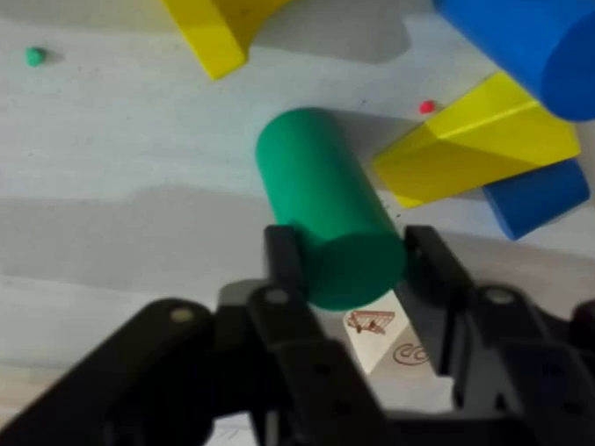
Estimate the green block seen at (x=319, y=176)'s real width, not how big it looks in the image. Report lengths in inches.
1.0 in
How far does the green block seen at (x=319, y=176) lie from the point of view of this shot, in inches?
6.7 in
